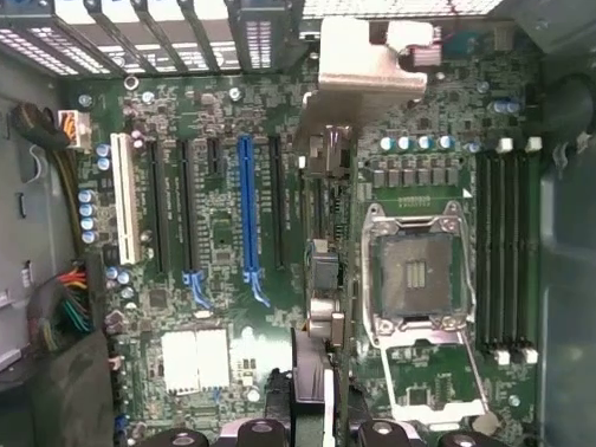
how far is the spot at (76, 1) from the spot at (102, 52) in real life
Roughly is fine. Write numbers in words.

Sixty millimetres

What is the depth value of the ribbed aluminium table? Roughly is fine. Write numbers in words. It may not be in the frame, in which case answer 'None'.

None

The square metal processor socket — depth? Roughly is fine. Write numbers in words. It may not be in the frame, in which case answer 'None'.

Three hundred twenty-nine millimetres

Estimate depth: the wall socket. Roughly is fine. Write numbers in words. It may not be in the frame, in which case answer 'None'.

None

